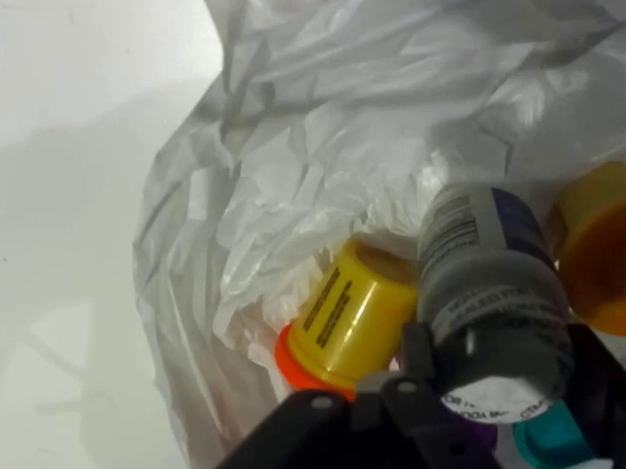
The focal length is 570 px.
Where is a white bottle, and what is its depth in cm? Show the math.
Location: (493, 303)
Endpoints: (426, 322), (558, 282)
Apparent size = √((558 - 426)² + (322 - 282)²) = 138 px
Physical size ≈ 4.0 cm
Depth = focal length · physical size / apparent size = 570 · 4.0 / 138 = 16.5 cm
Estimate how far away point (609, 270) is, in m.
0.19
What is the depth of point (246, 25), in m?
0.14
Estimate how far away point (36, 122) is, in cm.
22.2
